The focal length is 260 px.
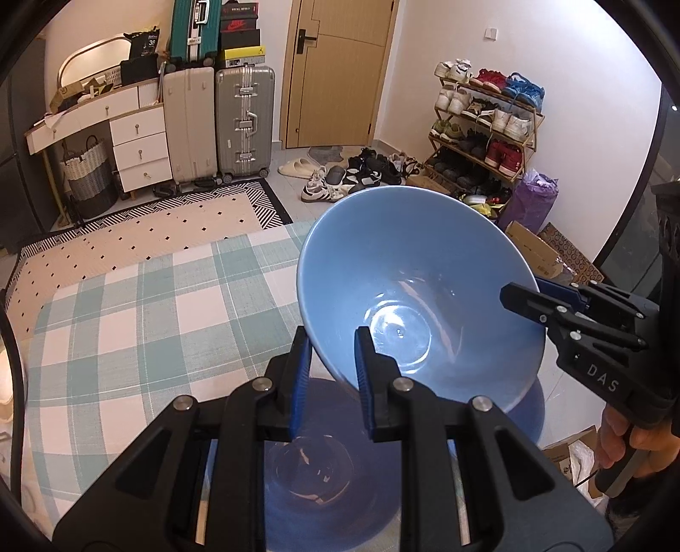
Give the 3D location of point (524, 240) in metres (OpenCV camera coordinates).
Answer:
(1.110, -0.152, 1.226)

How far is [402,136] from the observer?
2.69 metres

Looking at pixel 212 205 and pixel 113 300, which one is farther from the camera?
pixel 212 205

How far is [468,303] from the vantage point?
223 millimetres

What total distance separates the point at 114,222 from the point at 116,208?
24.6 cm

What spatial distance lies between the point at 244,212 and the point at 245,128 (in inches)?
27.13

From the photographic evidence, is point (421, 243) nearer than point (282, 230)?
Yes

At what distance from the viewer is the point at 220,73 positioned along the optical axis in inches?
52.99

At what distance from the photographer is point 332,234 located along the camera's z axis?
0.19 metres

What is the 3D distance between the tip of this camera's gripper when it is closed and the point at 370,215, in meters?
0.12

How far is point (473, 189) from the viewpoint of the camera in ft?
5.81

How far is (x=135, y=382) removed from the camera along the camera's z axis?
11.98 inches

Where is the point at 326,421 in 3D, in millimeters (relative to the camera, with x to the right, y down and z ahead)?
(-11, 197, 290)

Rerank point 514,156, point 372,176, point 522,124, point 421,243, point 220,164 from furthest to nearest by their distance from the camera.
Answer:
point 372,176
point 220,164
point 514,156
point 522,124
point 421,243

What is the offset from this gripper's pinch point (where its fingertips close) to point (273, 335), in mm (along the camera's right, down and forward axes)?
(-106, 84, 300)

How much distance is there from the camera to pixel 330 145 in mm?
2960

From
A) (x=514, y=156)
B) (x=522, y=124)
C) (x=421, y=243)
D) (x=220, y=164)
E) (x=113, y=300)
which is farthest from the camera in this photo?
(x=220, y=164)

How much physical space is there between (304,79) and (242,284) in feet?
8.70

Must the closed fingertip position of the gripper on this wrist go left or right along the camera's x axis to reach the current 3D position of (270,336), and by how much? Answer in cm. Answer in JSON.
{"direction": "left", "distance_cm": 11.2}

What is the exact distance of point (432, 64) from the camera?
1.90 m

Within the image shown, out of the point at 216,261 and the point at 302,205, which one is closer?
the point at 216,261

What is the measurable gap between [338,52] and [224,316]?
9.616 ft

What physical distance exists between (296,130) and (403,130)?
1229mm

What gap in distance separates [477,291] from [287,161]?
2.57 metres

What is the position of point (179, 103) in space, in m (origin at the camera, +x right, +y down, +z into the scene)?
(-1.118, -1.170, 1.342)

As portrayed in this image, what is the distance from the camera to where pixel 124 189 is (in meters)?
1.56

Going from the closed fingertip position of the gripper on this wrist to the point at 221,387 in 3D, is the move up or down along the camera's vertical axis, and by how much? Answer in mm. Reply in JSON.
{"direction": "down", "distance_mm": 151}
